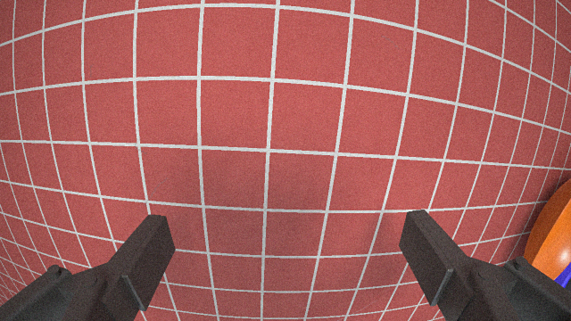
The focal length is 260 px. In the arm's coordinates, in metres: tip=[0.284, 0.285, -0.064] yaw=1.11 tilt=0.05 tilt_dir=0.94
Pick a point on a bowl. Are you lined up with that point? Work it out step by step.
Bowl: pixel (558, 239)
Where the gripper would land: (283, 203)
Offset right in the picture ≈ 0.240 m
Offset up in the picture ≈ -0.062 m
Picture right, in the arm's axes = (cos(yaw), sin(yaw)) = (cos(1.11), sin(1.11)) = (0.445, 0.896)
Picture up, in the arm's axes = (-sin(yaw), cos(yaw)) = (-0.896, 0.445)
Move = offset right * picture right + offset up * picture up = 0.240 * (0.445, 0.896) + (-0.062) * (-0.896, 0.445) = (0.162, 0.187) m
Target = tip + move = (0.284, 0.285) + (0.162, 0.187) = (0.446, 0.472) m
Distance to move = sqrt(0.162^2 + 0.187^2) = 0.247 m
Lined up (within 0.02 m)? 0.247 >= 0.02, so no
